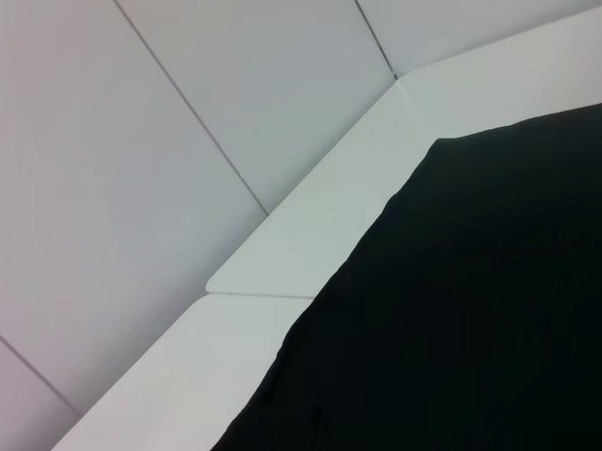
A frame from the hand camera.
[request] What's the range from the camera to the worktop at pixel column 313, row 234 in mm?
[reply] 781 millimetres
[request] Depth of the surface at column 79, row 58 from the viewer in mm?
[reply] 796 millimetres
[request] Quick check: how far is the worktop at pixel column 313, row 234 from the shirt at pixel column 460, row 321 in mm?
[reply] 334 millimetres
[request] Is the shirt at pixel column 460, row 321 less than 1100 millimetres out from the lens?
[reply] Yes
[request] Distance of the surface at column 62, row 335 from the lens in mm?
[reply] 795 millimetres
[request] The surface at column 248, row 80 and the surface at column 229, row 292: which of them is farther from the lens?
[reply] The surface at column 248, row 80
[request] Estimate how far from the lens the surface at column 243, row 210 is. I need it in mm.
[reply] 952 millimetres
